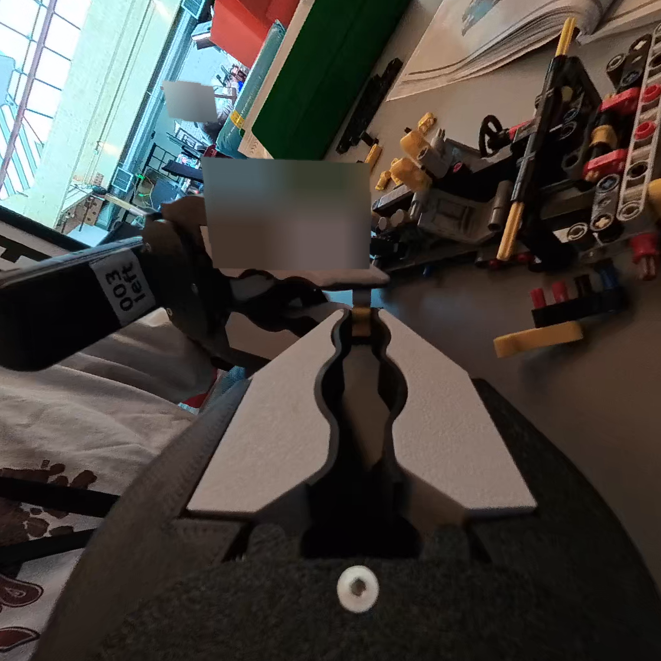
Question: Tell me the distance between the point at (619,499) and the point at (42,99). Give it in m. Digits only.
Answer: 6.799

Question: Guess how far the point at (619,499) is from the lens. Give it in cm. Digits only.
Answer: 9.9

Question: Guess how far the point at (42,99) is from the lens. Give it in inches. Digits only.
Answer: 197.6

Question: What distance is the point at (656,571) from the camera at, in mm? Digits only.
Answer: 86

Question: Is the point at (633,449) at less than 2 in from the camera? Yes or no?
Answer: no

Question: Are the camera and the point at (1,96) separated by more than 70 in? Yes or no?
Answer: yes

